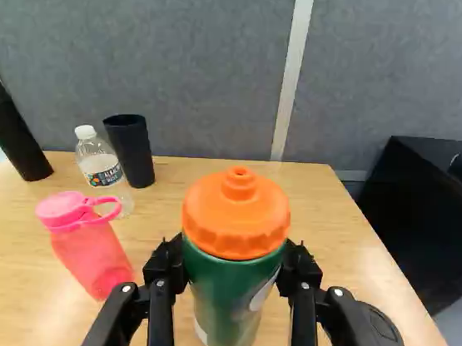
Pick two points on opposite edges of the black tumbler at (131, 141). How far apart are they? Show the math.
Real size ≈ 18.0 cm
Endpoints: (121, 114), (148, 184)
Size in the image = sqrt((148 - 121)^2 + (184 - 114)^2) = 75 px
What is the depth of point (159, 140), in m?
0.67
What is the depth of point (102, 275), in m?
0.27
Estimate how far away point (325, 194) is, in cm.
53.2
